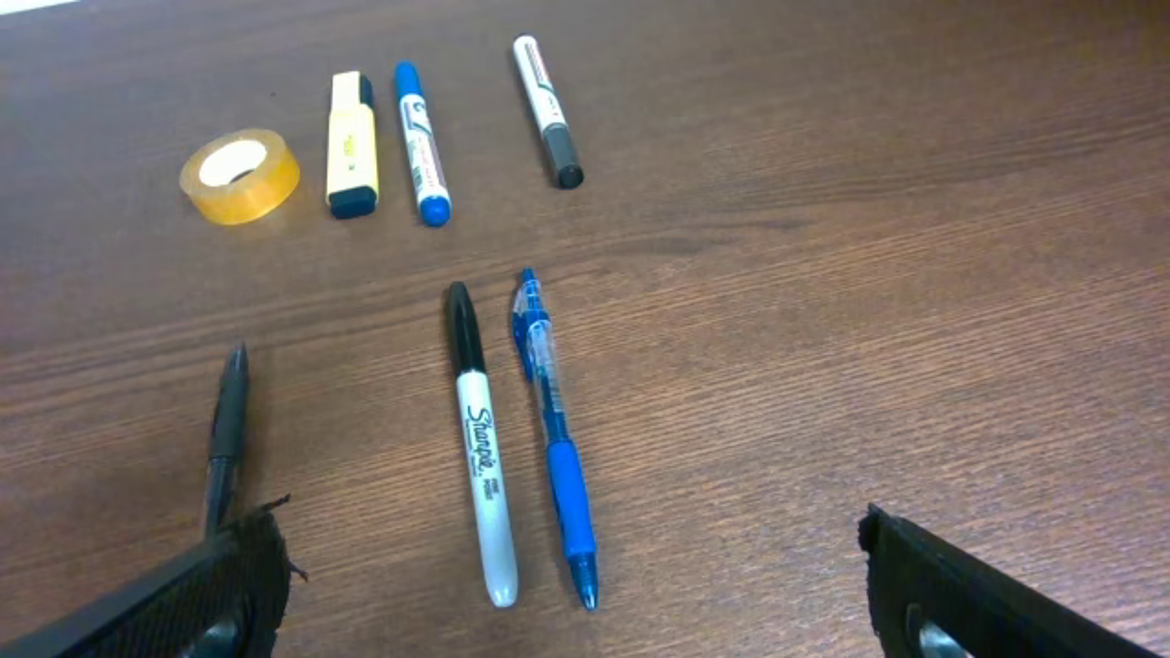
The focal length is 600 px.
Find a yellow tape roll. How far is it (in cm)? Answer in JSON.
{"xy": [242, 172], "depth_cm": 30.9}
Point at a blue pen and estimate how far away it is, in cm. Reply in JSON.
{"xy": [531, 318], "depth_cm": 25.1}
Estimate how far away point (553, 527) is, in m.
0.208
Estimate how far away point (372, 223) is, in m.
0.304
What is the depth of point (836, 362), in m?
0.239
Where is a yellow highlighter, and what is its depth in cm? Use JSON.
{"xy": [351, 167], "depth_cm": 30.9}
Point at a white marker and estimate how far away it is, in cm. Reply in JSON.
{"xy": [494, 523], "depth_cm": 20.0}
